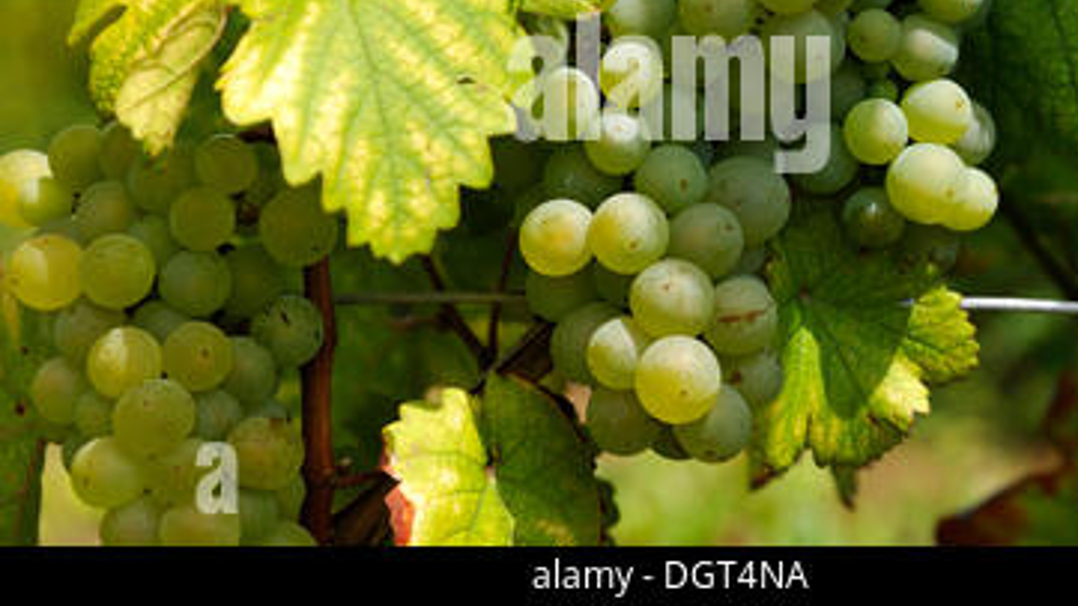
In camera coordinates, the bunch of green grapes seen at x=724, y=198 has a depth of 44.1 cm.
